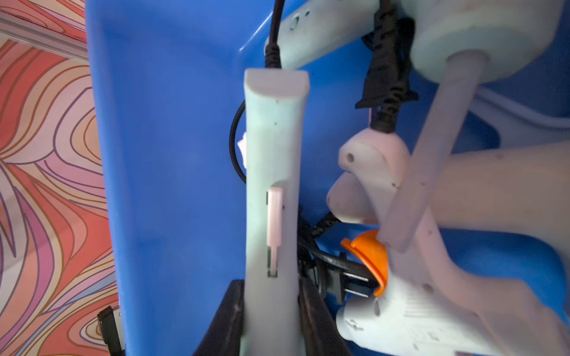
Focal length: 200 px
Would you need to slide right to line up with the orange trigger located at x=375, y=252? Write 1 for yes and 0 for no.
1
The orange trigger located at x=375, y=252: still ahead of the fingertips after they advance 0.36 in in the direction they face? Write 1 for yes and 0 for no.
1
